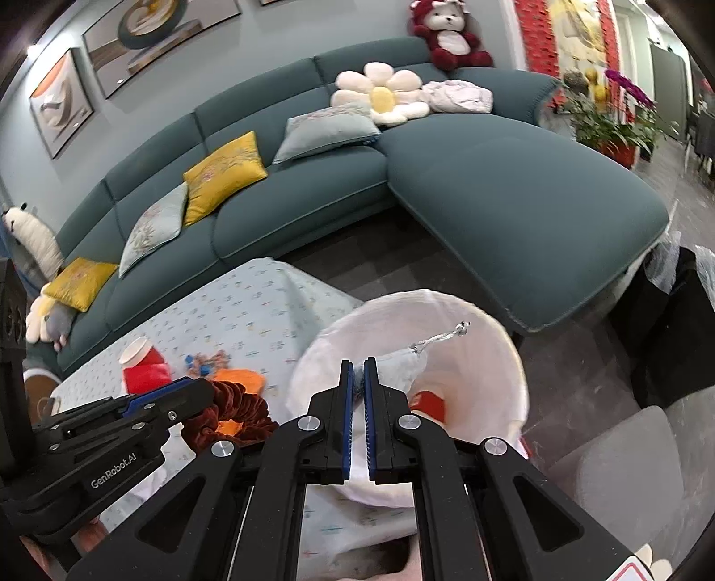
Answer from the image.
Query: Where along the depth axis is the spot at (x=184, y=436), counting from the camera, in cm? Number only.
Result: 13
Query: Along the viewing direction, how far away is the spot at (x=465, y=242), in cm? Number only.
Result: 57
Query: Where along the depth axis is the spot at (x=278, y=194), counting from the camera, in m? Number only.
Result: 0.91
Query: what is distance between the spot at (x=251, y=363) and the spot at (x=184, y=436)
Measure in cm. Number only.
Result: 25
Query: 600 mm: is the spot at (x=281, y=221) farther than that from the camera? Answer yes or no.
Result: Yes.
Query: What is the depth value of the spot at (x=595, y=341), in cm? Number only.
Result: 63
